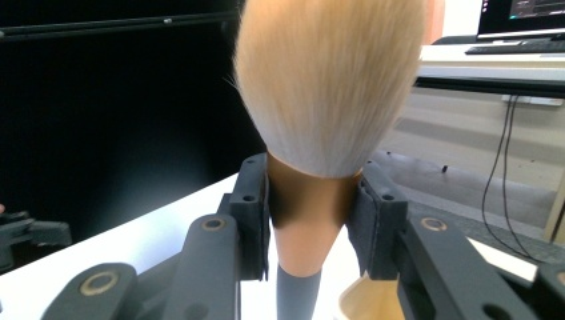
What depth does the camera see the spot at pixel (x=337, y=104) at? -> 6.1 cm
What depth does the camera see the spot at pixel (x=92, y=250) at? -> 44.2 cm
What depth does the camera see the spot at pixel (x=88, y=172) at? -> 78.1 cm
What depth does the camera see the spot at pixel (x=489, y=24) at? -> 136.9 cm
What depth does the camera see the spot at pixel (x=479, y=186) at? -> 155.4 cm
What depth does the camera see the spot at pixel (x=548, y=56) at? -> 105.2 cm
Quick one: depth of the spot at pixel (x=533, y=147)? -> 111.0 cm
